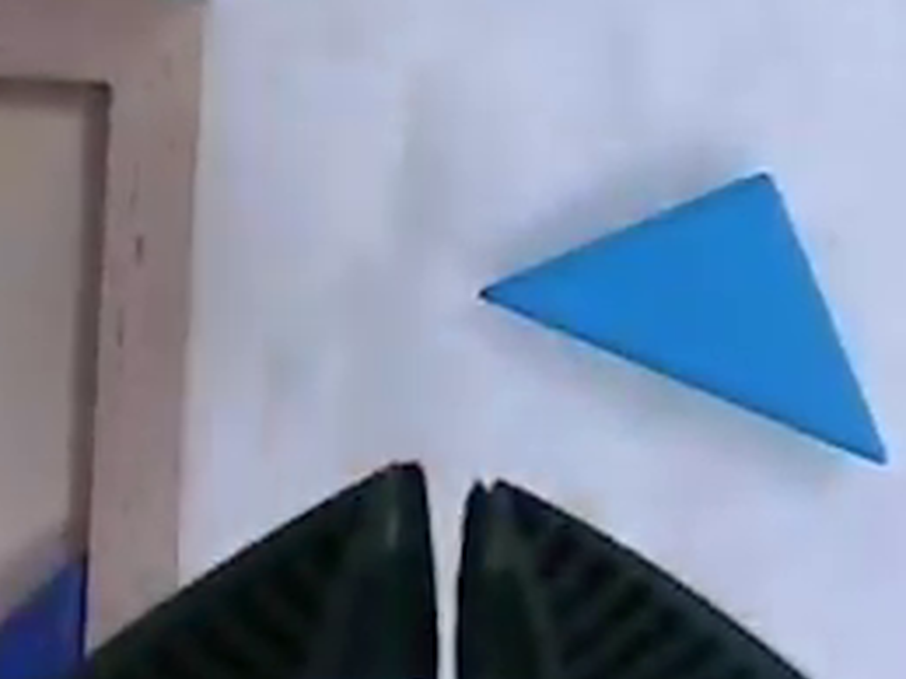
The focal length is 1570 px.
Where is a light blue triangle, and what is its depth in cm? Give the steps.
Pixel: (715, 309)
Endpoints: (681, 383), (769, 173)
Apparent span = sqrt((769 - 681)^2 + (383 - 173)^2) = 228 px
Real span ≈ 2.5 cm
Depth = focal length * real span / apparent span = 1570 * 2.5 / 228 = 17.2 cm
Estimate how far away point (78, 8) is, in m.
0.18
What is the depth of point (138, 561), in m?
0.18
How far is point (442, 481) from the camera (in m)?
0.18
